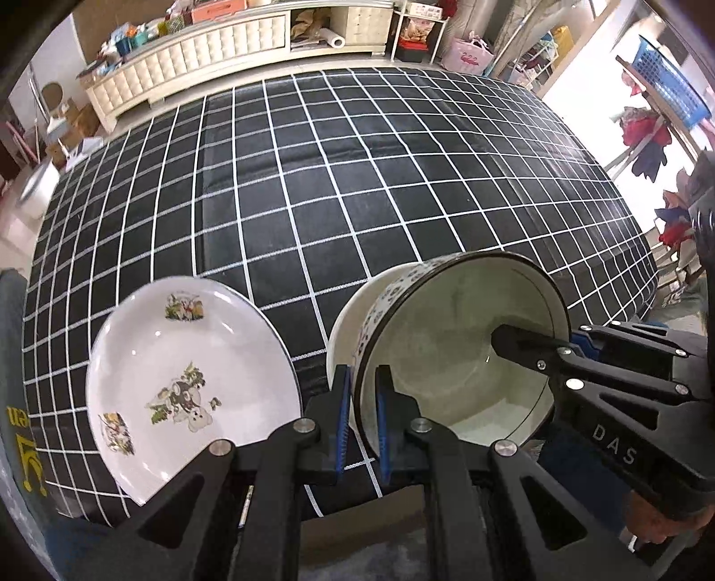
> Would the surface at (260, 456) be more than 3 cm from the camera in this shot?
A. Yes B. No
A.
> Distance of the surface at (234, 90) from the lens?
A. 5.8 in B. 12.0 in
B.
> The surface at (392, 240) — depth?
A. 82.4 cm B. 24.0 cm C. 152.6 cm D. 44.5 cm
B.
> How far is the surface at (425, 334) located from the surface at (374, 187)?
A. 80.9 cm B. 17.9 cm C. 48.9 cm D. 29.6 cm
B.
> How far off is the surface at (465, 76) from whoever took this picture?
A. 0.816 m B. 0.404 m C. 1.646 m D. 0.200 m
B.
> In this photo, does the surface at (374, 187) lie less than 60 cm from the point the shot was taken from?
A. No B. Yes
B.
